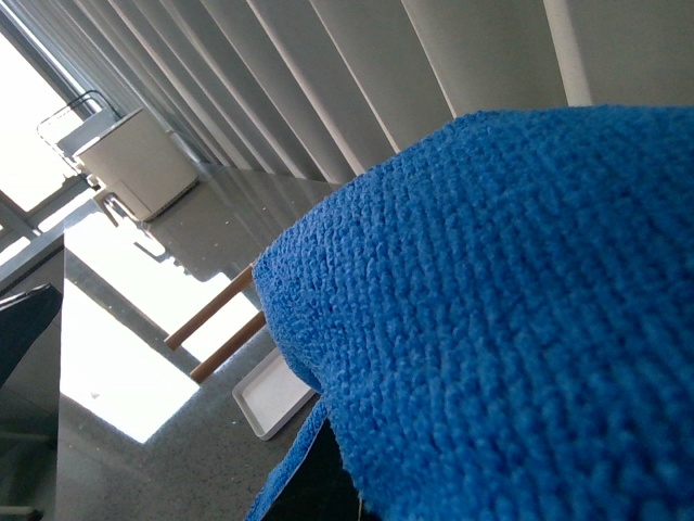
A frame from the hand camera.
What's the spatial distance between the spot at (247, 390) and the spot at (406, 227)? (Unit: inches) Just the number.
20.5
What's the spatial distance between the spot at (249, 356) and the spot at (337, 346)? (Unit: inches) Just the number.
21.9
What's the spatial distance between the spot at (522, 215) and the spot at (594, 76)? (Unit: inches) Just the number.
14.8
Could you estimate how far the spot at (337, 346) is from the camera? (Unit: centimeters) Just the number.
7.0
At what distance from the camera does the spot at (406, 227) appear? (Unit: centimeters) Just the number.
6.8
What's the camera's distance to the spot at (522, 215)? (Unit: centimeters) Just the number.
6.1
